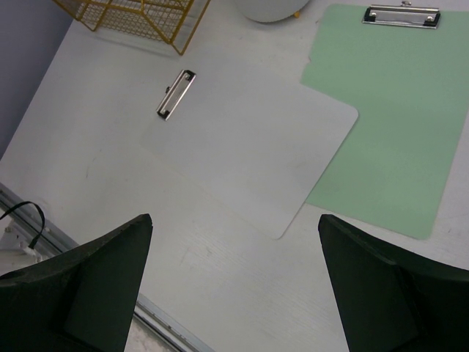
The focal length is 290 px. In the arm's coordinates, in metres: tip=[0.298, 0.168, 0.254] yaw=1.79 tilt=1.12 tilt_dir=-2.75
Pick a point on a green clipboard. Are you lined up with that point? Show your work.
Green clipboard: at (403, 75)
Spot straight below the gripper: (303, 240)
Error right in the picture ≈ 0.151 m
Error up in the picture ≈ 0.216 m
Picture right, in the arm's axes = (cos(yaw), sin(yaw)) = (cos(1.79), sin(1.79)) = (-0.217, 0.976)
Picture up, in the arm's axes = (-sin(yaw), cos(yaw)) = (-0.976, -0.217)
Move = error right × picture right + error up × picture up = 0.151 × (-0.217, 0.976) + 0.216 × (-0.976, -0.217) = (-0.244, 0.101) m
Target = tip + move = (0.298, 0.168) + (-0.244, 0.101) = (0.054, 0.269) m
Length of the move = √((-0.244)² + 0.101²) = 0.264 m
Lined up (within 0.02 m)? 0.264 ≥ 0.02, so no
